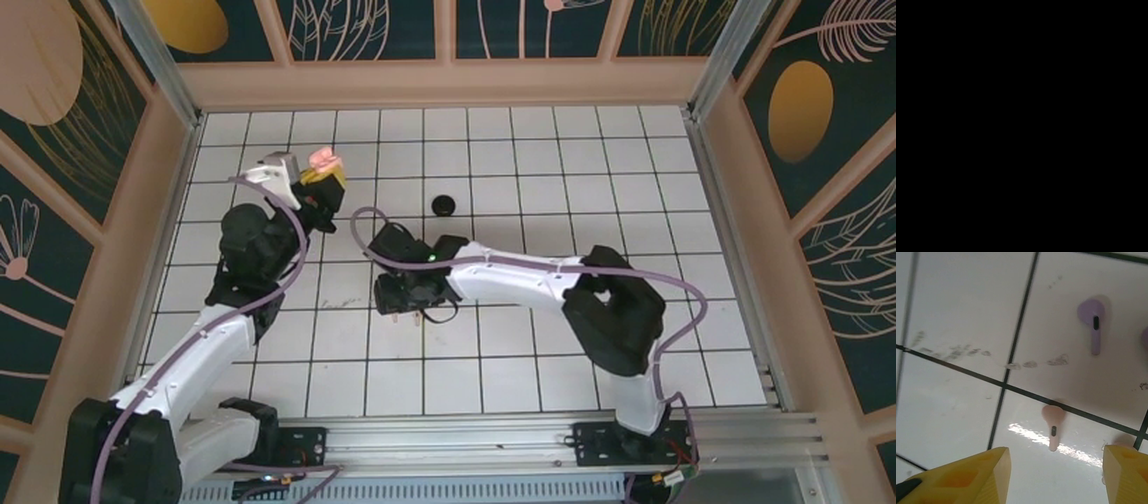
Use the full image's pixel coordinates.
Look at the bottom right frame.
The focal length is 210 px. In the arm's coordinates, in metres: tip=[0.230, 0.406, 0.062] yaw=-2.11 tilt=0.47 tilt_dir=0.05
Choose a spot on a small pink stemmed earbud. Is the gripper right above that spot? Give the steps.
Small pink stemmed earbud: pixel (1053, 428)
Spot straight below the gripper: (1076, 424)
Offset right in the image ≈ -0.012 m
Offset up in the image ≈ 0.001 m
Image right, in the arm's axes = (cos(yaw), sin(yaw)) = (cos(-2.11), sin(-2.11)) = (-0.513, -0.858)
Image up, in the arm's axes = (-sin(yaw), cos(yaw)) = (0.858, -0.513)
Move = offset right × image right + offset up × image up = -0.012 × (-0.513, -0.858) + 0.001 × (0.858, -0.513) = (0.007, 0.010) m
Goal = tip + move = (0.230, 0.406) + (0.007, 0.010) = (0.237, 0.416) m
Length of the move = √(0.007² + 0.010²) = 0.012 m
Lined up (within 0.02 m)? 0.012 < 0.02, so yes
